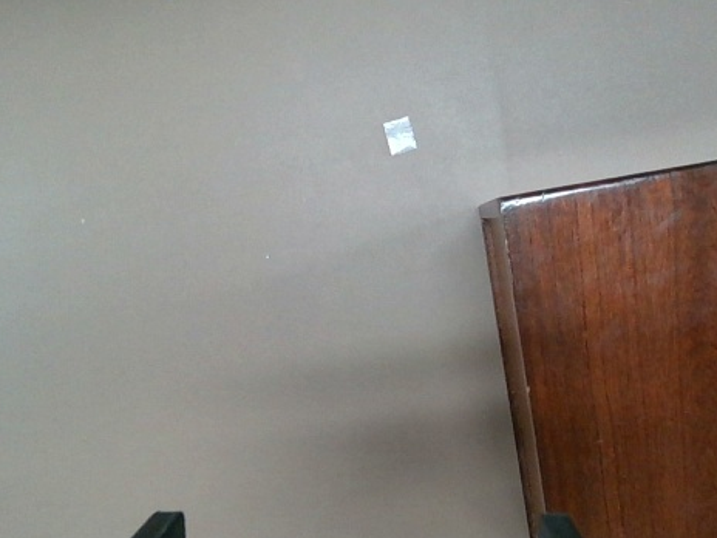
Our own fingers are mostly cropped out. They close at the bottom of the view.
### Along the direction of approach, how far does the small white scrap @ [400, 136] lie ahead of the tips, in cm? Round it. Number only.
39

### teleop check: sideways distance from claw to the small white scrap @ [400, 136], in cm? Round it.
right by 1

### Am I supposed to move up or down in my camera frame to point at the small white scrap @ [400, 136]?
up

